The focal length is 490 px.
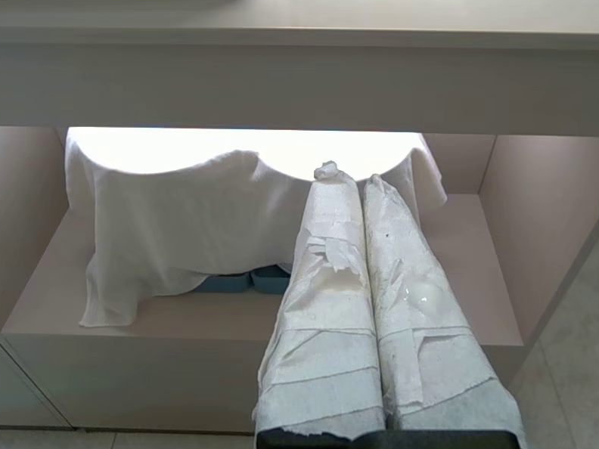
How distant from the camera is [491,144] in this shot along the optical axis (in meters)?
0.90

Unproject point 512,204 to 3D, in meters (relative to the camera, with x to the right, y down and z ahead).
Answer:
(0.352, -0.033, 0.798)

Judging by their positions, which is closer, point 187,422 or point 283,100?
point 283,100

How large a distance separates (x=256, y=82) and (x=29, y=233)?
60.8 cm

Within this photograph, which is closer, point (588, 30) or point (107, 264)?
point (588, 30)

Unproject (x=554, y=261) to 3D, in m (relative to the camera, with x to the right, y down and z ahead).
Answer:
(0.340, 0.050, 0.640)

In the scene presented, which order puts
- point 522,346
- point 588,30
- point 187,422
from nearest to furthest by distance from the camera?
point 588,30 → point 522,346 → point 187,422

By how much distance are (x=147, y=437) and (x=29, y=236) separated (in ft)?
1.64

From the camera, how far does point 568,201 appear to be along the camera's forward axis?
608 millimetres

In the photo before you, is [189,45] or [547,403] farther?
[547,403]

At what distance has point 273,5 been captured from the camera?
423mm

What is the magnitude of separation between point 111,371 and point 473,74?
0.75m

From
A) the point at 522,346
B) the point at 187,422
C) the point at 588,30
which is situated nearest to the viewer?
the point at 588,30

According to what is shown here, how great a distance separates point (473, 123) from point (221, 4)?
0.825 feet

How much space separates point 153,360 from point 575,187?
2.236 ft

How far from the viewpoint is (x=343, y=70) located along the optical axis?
0.42 m

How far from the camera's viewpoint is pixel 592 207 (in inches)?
21.71

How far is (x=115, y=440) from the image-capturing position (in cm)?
105.5

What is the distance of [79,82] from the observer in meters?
0.44

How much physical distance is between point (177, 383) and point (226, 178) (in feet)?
1.37

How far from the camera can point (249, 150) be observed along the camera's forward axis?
2.189 feet

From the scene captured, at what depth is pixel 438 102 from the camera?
17.37 inches

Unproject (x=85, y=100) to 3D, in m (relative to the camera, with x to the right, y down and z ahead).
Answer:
(-0.196, -0.114, 0.459)
